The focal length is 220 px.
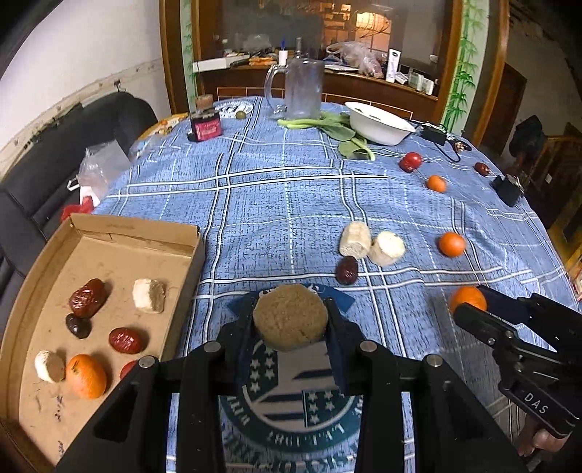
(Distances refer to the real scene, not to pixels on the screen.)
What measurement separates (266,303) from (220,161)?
0.24m

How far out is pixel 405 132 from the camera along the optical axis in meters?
0.35

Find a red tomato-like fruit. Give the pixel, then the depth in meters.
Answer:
(411,161), 0.333 meters

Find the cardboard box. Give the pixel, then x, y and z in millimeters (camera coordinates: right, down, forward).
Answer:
[109, 229], at (-198, -18, 185)

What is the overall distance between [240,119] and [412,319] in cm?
50.3

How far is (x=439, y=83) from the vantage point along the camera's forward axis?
0.62 m

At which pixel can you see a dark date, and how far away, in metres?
[346,270], 0.186 metres

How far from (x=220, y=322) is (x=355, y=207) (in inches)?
7.67

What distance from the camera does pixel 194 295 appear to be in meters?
0.18

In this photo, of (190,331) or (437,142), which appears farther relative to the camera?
(437,142)

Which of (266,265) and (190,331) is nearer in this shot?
(190,331)

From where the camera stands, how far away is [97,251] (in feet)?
0.62

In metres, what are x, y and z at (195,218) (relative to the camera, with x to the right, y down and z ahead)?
(-0.108, -0.031, 0.237)

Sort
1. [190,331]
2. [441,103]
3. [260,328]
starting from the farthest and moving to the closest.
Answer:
[441,103]
[190,331]
[260,328]

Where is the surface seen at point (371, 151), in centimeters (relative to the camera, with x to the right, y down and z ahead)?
(14.0, -16.3, 34.5)

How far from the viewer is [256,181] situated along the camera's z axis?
10.76 inches

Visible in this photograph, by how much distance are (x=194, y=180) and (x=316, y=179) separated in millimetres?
163

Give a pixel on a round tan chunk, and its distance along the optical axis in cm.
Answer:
(290, 317), 9.4 cm

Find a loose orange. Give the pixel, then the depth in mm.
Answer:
[451, 244], 205 mm

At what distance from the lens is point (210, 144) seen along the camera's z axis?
0.32 metres

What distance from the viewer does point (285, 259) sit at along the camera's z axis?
0.21 m

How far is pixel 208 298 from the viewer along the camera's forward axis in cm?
17.6
